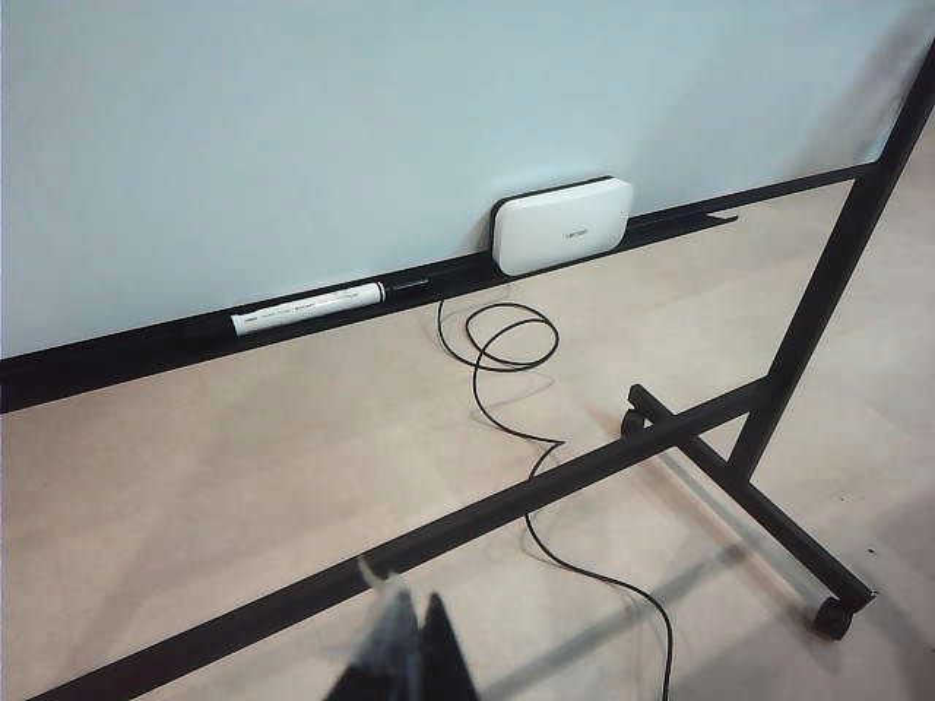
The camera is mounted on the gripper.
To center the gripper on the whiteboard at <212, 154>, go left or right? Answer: left
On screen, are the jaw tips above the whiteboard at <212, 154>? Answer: no
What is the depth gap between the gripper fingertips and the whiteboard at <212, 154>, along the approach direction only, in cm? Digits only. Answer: 32.9
